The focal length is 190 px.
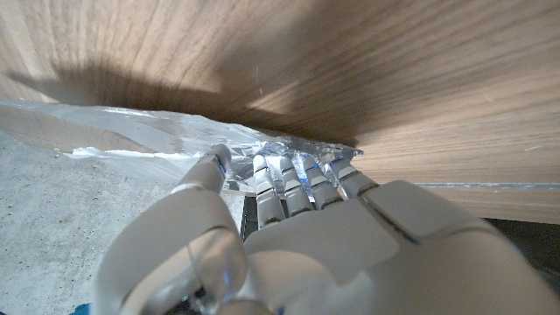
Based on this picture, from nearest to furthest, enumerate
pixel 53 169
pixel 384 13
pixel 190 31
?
1. pixel 384 13
2. pixel 190 31
3. pixel 53 169

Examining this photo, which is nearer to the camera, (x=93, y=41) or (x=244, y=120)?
(x=93, y=41)

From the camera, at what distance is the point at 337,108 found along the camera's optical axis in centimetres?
13.7

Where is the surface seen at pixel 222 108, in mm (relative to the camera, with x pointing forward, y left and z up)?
(166, 45, 43)

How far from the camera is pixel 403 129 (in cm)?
14.7

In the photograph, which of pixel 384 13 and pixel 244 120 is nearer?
pixel 384 13

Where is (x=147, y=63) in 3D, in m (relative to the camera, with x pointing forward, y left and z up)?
(0.128, 0.085, 0.060)

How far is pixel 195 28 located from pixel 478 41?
0.407ft

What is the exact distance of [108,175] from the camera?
81.2cm

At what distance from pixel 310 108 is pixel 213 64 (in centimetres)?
7.0

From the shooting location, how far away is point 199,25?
0.312 feet

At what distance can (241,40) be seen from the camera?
3.87 inches

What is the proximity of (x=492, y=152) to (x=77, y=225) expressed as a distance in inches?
43.50

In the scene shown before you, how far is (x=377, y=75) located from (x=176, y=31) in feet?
0.35

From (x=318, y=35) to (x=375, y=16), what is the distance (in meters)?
0.02

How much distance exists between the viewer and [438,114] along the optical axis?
12.4cm

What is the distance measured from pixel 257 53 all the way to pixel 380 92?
73 millimetres

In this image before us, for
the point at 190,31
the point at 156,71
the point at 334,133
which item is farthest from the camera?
the point at 334,133

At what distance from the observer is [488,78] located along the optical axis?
3.66 inches

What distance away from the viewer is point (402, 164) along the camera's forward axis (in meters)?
0.21

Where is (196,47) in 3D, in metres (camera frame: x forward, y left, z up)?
(0.108, 0.044, 0.059)

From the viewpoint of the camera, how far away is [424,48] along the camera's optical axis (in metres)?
0.09

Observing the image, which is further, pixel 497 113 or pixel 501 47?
pixel 497 113
